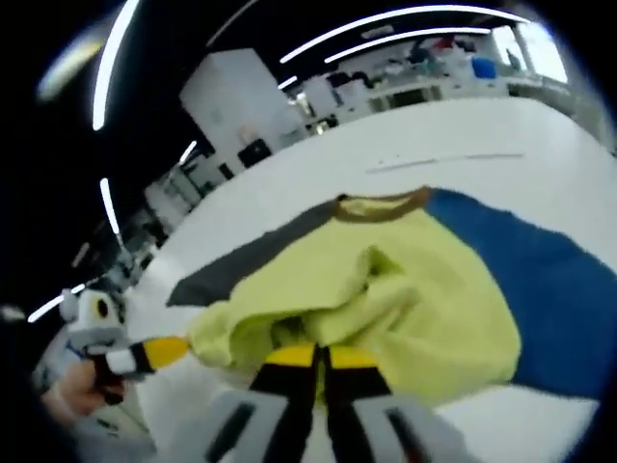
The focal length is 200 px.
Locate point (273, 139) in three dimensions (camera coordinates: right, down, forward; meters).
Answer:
(-0.593, -1.486, 2.405)

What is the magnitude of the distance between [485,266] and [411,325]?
8.0 cm

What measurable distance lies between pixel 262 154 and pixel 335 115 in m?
1.04

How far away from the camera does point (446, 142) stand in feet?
0.96

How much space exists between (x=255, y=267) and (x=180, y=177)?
606.0 cm

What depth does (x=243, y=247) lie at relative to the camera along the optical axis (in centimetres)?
36.7

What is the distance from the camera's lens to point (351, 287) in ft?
0.45

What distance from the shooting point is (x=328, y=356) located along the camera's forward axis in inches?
3.88

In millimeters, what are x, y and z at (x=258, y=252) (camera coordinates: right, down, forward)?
(-94, 5, 319)

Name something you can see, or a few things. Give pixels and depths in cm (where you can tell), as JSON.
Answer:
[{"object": "brown collar", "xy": [382, 203], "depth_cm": 24.5}, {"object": "blue sleeve", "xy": [525, 280]}]

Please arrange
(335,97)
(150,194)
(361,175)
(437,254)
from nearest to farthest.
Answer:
1. (437,254)
2. (361,175)
3. (335,97)
4. (150,194)

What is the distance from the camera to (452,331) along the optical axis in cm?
10.3

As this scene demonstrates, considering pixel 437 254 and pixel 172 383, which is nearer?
pixel 437 254

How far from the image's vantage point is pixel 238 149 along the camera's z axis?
8.344 ft

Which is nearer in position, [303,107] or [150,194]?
[303,107]

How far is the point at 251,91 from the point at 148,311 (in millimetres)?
2905

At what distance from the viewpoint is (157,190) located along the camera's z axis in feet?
13.47

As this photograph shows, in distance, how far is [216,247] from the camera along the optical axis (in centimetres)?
46.4
